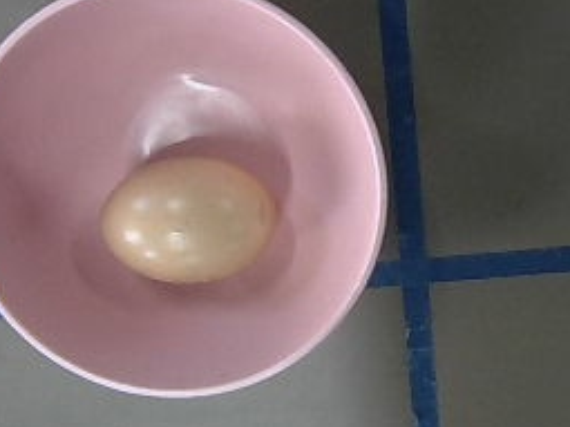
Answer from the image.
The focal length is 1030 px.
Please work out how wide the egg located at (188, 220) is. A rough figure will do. 59mm
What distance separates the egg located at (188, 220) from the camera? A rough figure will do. 343mm
